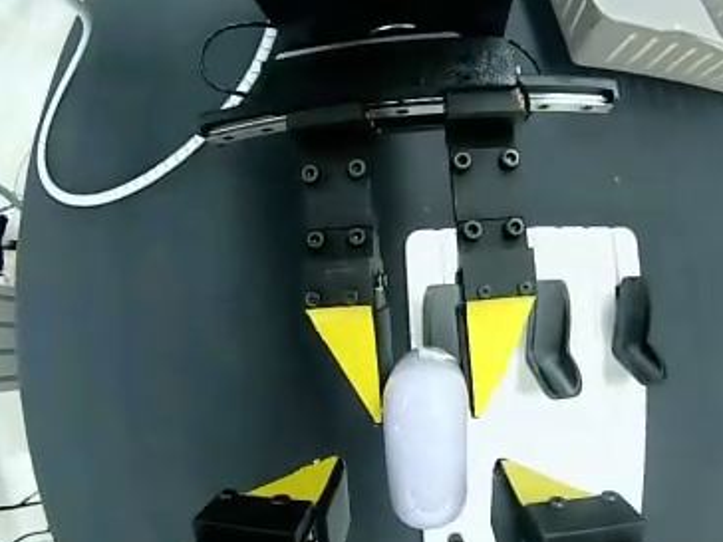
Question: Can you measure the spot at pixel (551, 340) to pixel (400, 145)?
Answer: ~15.9 cm

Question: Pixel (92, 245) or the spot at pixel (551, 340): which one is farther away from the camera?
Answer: Pixel (92, 245) sits farther back.

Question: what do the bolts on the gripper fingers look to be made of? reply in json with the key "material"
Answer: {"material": "metal"}

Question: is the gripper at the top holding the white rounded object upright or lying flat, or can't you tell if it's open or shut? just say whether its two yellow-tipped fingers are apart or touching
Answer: apart

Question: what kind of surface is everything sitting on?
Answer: a dark grey tabletop

